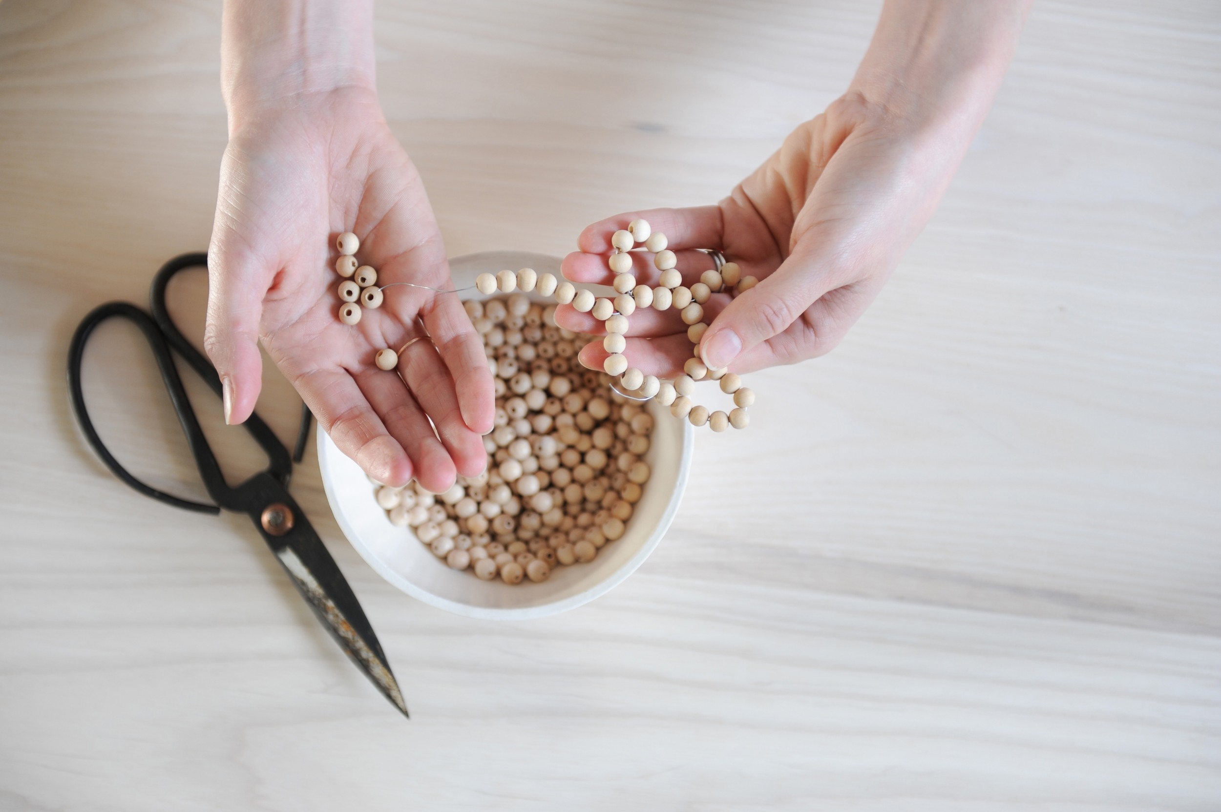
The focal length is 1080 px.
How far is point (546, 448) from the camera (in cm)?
43.1
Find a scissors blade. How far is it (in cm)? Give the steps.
Pixel: (326, 589)
Endpoints: (258, 476), (407, 716)
Size in pixels = √((407 − 258)² + (716 − 476)²) = 282 px
Physical size ≈ 10.4 cm
Depth = focal length × physical size ÷ size in pixels = 1080 × 10.4 ÷ 282 = 39.8 cm
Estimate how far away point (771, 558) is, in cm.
42.9
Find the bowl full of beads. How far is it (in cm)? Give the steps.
Pixel: (537, 467)
Endpoints: (472, 613), (589, 291)
Size in pixels = √((589 − 472)² + (613 − 291)²) = 343 px
Physical size ≈ 13.4 cm
Depth = focal length × physical size ÷ size in pixels = 1080 × 13.4 ÷ 343 = 42.2 cm
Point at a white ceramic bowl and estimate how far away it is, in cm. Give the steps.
Pixel: (504, 596)
Endpoints: (347, 534), (684, 483)
Size in pixels = √((684 − 347)² + (534 − 483)²) = 341 px
Physical size ≈ 12.3 cm
Depth = focal length × physical size ÷ size in pixels = 1080 × 12.3 ÷ 341 = 39.0 cm
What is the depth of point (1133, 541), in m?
0.439
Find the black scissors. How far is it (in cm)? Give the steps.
Pixel: (244, 496)
Endpoints: (109, 305), (406, 712)
Size in pixels = √((406 − 109)² + (712 − 305)²) = 504 px
Physical size ≈ 18.8 cm
Depth = focal length × physical size ÷ size in pixels = 1080 × 18.8 ÷ 504 = 40.3 cm
